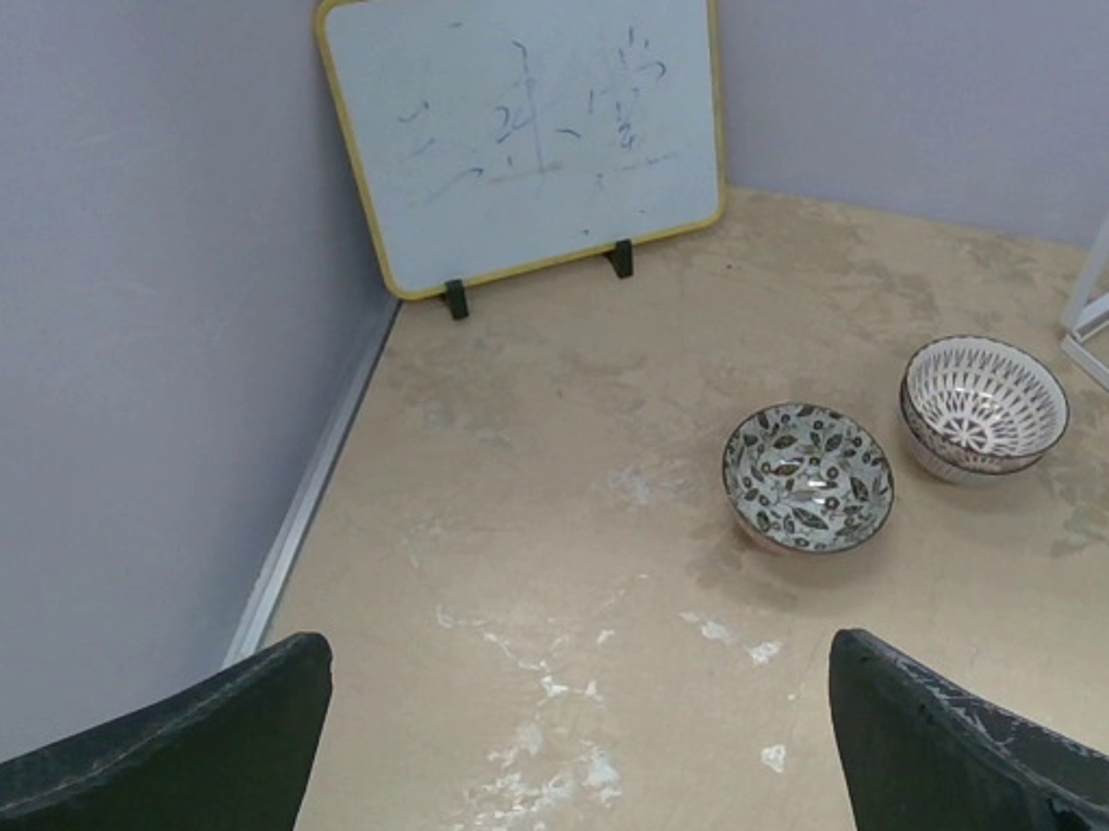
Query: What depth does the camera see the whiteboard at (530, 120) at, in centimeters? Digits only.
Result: 64.0
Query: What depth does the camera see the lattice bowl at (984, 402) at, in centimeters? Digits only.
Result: 63.6
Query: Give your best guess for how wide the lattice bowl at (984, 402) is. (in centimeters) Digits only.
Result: 11.3
